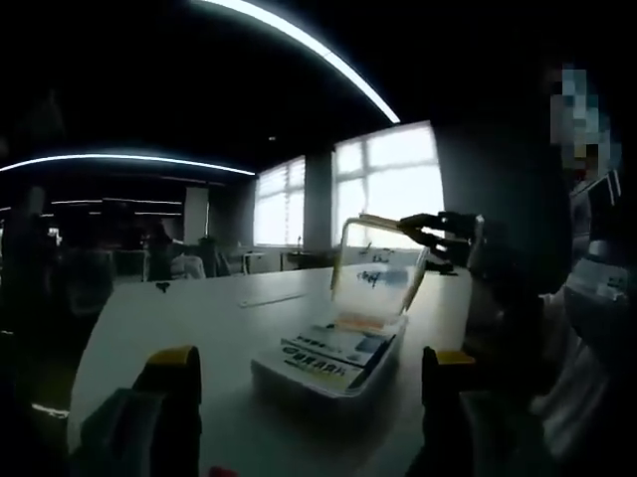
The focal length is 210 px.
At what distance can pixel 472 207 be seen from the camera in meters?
1.906

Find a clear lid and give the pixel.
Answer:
[379,279]

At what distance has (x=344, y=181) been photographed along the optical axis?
10.371ft

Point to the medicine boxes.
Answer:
(333, 356)

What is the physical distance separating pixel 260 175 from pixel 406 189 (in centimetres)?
345.3

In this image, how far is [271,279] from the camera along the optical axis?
1142 millimetres

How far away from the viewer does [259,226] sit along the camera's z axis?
4634 mm

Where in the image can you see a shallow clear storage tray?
(299, 379)

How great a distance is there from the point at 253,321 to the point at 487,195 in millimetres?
2566

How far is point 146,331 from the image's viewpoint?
0.338m

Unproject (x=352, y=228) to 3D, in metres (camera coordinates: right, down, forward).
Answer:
(0.062, -0.042, 0.369)

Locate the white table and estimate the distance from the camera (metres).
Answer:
(199, 328), 0.416 metres

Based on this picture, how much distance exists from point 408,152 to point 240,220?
4.178 meters

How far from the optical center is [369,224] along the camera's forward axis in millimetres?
357

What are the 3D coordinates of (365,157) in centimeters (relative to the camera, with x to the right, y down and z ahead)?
(71.9, -141.3, 288.8)

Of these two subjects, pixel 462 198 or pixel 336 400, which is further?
pixel 462 198

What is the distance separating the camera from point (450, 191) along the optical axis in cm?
207.9

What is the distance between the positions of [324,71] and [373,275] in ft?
8.347

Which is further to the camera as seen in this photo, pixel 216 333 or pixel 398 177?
pixel 398 177

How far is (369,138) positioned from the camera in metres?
2.816

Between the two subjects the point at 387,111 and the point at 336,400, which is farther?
the point at 387,111
